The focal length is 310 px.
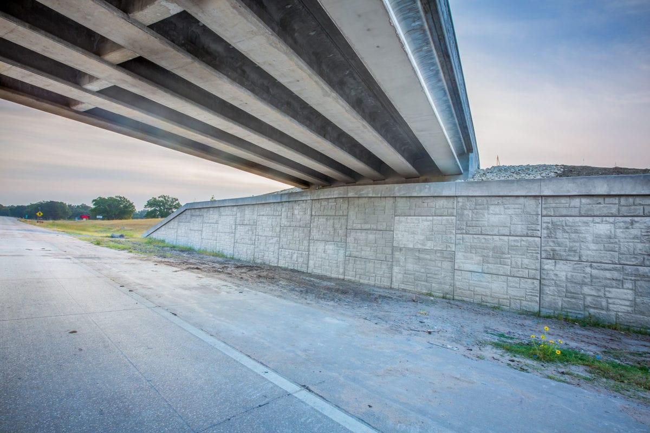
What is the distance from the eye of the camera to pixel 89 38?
5648mm

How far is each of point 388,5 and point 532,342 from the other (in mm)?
6300

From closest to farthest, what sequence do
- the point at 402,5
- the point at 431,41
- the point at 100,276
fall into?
the point at 402,5 → the point at 431,41 → the point at 100,276

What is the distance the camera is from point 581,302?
7660 mm

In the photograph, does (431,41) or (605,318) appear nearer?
(431,41)

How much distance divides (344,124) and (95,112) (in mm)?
7028

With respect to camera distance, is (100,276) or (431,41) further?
(100,276)

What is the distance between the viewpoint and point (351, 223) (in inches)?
507

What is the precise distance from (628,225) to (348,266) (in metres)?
8.47

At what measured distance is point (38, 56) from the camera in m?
6.12

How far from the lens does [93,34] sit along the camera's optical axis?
5.74 metres

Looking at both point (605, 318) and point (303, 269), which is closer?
point (605, 318)

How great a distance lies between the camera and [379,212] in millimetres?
11945

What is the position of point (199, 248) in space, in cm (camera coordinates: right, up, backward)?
(-877, -222, -2153)

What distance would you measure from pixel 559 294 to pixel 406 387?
6671 millimetres

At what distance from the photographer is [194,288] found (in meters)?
8.74

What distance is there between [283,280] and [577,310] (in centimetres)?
866

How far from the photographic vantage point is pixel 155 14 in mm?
4680

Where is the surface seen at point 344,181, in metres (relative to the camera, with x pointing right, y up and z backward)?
(1.01, 1.81, -15.73)

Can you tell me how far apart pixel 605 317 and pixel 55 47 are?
1266 centimetres

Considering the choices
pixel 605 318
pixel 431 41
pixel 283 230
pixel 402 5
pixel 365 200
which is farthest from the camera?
pixel 283 230

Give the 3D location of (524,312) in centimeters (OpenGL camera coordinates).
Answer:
(538, -259, -830)

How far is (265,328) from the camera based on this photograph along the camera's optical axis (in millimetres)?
5512
